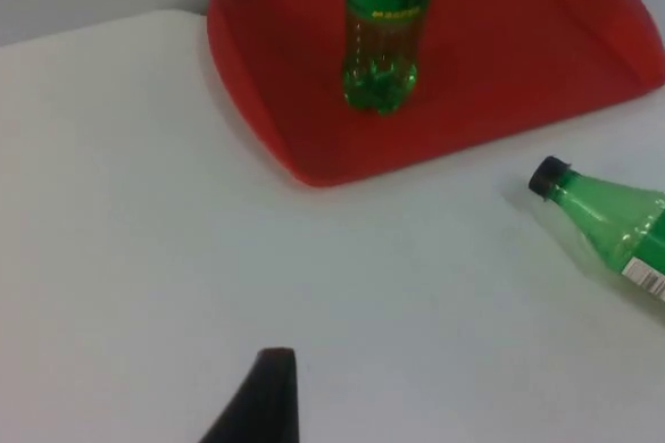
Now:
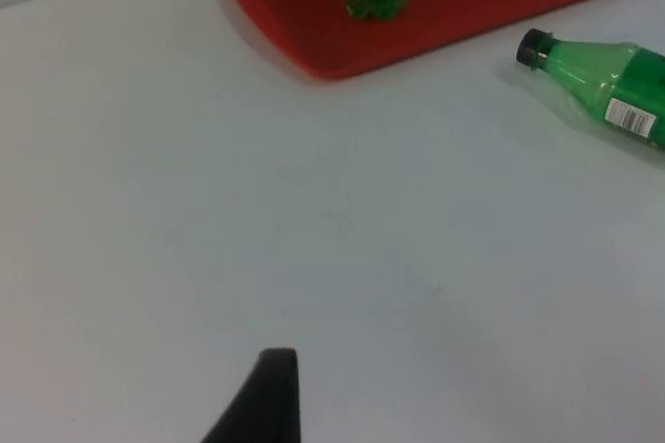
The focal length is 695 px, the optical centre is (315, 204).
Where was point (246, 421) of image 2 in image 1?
on the gripper
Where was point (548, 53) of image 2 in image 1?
[564, 187]
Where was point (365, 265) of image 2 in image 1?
[343, 438]
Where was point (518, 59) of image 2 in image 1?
[531, 187]
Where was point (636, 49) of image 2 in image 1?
out of view
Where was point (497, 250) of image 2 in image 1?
[493, 430]
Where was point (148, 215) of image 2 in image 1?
[99, 348]
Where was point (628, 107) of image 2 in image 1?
[650, 269]
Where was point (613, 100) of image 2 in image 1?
[634, 259]
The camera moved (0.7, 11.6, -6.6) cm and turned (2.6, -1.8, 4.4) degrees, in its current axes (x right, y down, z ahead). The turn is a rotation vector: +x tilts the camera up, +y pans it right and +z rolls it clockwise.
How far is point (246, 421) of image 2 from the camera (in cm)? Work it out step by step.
Same point in image 1: it moves with the camera, so can't triangulate
Depth ≈ 9.1 cm
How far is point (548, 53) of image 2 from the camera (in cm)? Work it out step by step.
Same point in image 1: (564, 187)
Lens distortion: small
With the camera's turn undone = (564, 187) rotated by (-2.6, 1.8, -4.4) degrees = (588, 198)
Parallax in y = 198 − 53 = 145 px
Pixels from centre = 198 − 204 = -6 px
Depth = (focal length × move down − pixels from centre × move ahead) ÷ parallax = (695 × 11.6 − (-6) × (-6.6)) ÷ 145 = (8062 − 39.6) ÷ 145 = 8022.4 ÷ 145 = 55.3 cm
